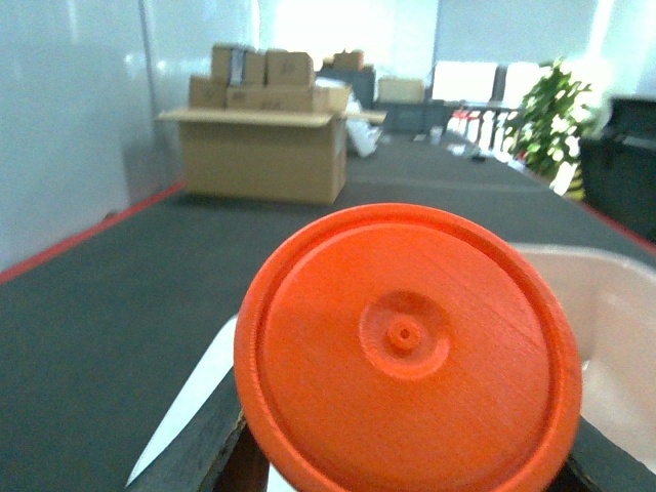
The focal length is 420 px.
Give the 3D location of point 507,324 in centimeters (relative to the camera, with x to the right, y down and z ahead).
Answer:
(2.7, 1.1, 6.4)

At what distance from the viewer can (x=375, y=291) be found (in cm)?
6.5

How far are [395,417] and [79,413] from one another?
497mm

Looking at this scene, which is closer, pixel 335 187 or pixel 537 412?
pixel 537 412

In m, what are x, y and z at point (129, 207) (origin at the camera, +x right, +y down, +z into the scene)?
(-0.547, -0.126, 1.102)

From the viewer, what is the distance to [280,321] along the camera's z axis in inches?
2.54

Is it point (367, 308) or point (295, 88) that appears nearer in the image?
point (367, 308)

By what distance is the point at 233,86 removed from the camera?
114.0 centimetres

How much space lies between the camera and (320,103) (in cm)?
113.6

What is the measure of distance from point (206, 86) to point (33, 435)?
0.996m

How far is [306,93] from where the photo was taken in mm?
1089

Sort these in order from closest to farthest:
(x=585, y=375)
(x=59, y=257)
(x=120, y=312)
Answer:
(x=585, y=375), (x=120, y=312), (x=59, y=257)

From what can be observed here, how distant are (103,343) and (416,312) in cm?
59.8

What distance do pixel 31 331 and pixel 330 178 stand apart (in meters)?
0.778

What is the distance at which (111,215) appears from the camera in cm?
103.5

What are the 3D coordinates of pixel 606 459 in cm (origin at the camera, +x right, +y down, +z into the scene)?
(4.1, 3.1, 6.2)

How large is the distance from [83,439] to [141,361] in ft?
0.405

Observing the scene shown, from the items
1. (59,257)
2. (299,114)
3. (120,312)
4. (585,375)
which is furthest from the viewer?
(299,114)

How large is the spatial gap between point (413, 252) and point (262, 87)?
1.181 meters

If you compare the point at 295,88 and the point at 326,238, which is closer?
the point at 326,238

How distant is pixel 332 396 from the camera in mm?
62

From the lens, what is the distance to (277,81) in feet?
3.786

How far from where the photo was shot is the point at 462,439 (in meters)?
0.060
